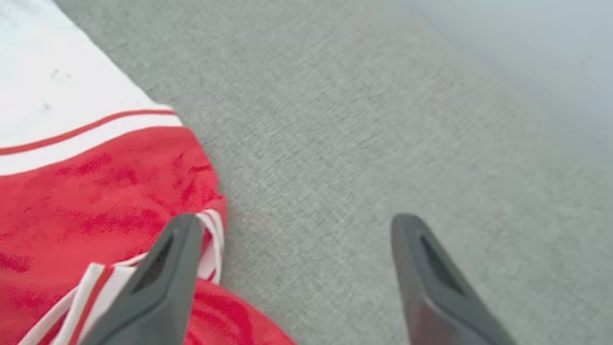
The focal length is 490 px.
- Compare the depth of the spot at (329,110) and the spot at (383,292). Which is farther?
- the spot at (329,110)
